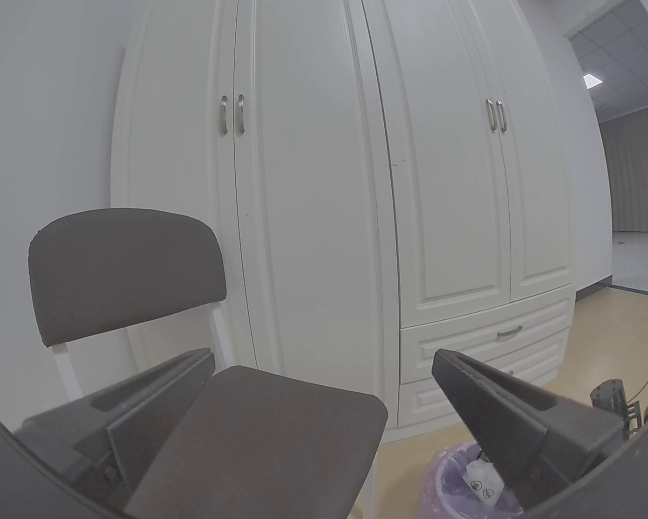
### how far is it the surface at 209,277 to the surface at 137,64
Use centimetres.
72.1

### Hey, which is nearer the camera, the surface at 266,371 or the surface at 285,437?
surface at 285,437

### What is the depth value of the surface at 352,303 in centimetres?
63.0

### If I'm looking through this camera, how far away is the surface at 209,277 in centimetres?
50.2

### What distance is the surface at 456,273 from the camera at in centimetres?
64.4

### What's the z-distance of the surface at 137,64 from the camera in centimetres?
48.9

